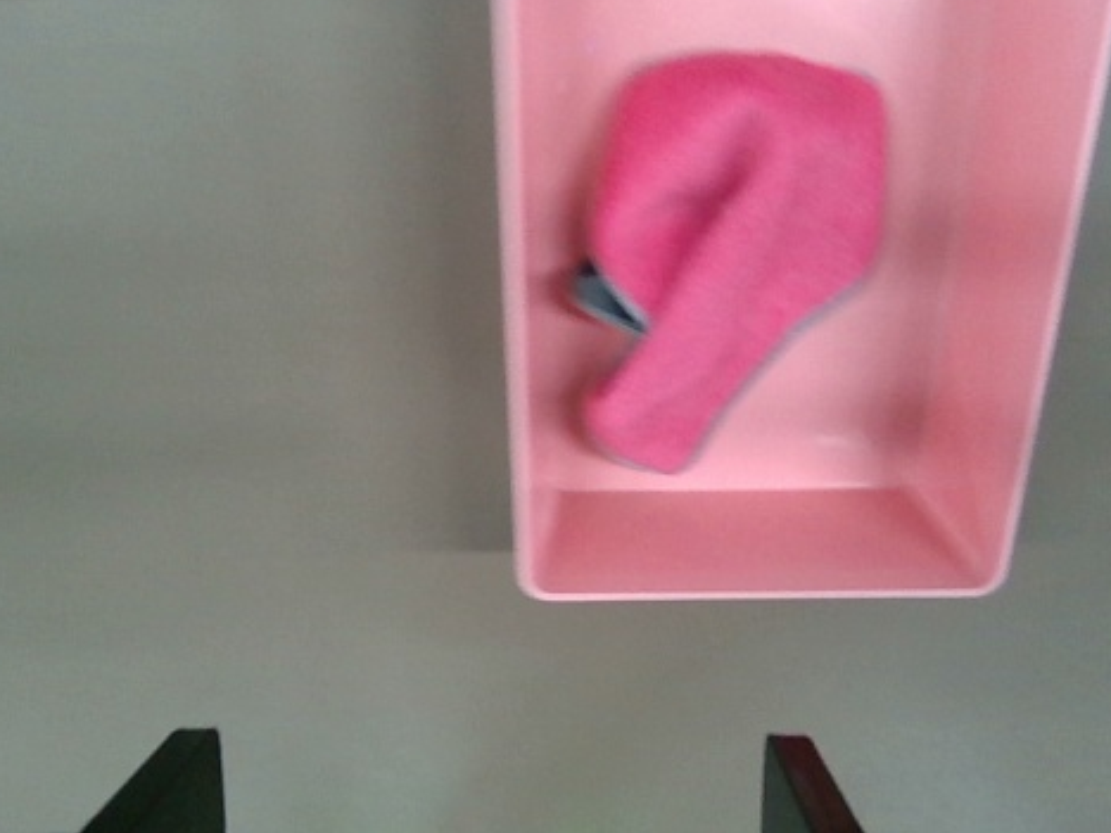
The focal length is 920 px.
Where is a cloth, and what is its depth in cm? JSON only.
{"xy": [727, 240], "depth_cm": 45.0}
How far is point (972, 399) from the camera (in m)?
0.474
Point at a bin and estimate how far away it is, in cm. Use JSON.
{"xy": [748, 554], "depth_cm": 48.9}
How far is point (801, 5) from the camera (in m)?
0.448
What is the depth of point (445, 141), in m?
0.473
